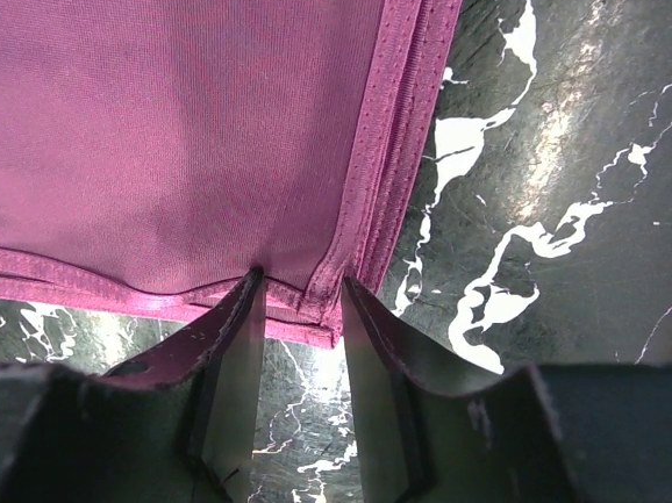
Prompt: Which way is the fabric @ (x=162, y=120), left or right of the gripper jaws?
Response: Left.

